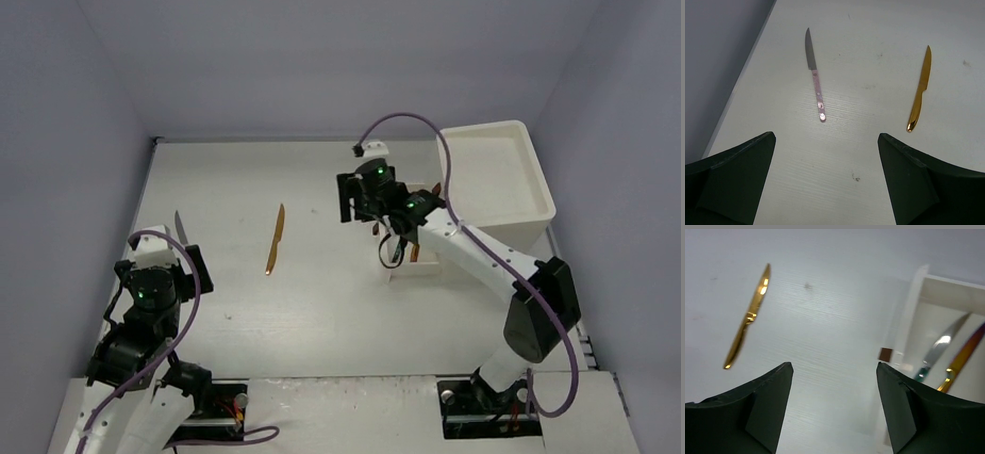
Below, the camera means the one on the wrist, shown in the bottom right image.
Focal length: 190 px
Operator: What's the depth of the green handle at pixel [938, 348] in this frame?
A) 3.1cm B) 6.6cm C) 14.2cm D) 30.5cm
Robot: D
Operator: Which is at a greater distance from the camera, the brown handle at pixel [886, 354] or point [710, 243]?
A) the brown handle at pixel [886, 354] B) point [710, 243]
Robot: B
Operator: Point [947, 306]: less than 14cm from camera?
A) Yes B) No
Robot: B
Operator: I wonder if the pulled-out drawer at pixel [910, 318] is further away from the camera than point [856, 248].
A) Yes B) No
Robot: B
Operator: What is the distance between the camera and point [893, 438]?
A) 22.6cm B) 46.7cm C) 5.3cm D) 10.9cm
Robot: D
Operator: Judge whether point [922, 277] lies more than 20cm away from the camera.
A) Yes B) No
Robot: A
